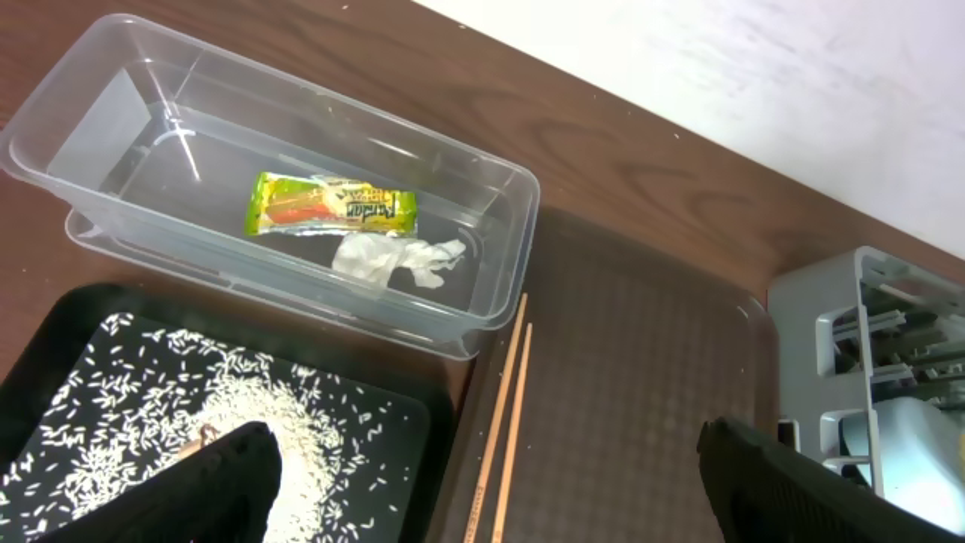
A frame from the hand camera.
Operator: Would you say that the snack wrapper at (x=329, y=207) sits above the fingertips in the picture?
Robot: yes
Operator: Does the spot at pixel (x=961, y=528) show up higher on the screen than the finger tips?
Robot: no
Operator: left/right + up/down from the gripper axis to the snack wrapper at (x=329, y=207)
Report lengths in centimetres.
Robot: 13.2 left, 6.0 down
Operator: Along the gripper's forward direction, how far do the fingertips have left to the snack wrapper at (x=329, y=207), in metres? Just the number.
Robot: 0.322
